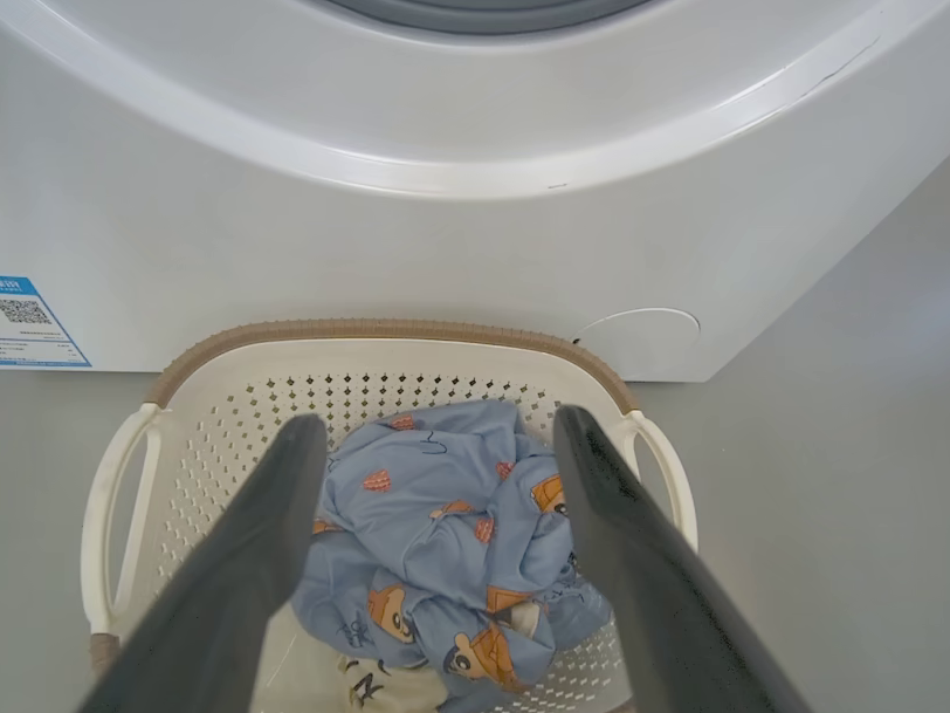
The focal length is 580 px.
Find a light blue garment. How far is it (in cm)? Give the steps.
Location: (439, 546)
Opposite edges: (382, 419), (487, 707)
Size in the image = √((487 - 382)² + (707 - 419)²) = 307 px
Real size ≈ 17.7 cm
Distance = focal length · real size / size in the image = 580 · 17.7 / 307 = 33.4 cm
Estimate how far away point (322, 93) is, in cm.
25.6
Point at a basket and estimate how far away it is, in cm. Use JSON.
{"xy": [350, 370], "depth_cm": 36.8}
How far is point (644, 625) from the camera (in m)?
0.07
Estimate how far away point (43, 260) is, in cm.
30.6
